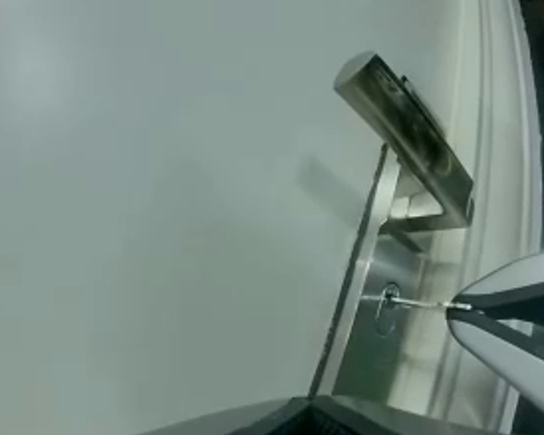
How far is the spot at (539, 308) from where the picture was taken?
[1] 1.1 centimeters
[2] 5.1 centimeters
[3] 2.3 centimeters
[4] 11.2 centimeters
[4]
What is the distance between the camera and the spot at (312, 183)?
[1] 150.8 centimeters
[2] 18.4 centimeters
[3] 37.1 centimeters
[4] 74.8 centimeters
[2]
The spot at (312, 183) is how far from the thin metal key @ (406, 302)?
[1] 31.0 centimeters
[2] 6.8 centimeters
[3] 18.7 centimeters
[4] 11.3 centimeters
[4]
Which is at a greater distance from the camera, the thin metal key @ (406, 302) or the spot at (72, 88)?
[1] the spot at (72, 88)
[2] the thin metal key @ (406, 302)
[2]
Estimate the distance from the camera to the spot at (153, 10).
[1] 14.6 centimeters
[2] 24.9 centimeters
[1]
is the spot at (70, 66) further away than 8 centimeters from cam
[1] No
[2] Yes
[2]
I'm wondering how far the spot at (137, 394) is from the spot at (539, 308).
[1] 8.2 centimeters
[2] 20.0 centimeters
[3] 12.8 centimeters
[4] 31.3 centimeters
[2]
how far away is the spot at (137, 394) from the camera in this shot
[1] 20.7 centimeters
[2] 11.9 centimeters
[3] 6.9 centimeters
[2]
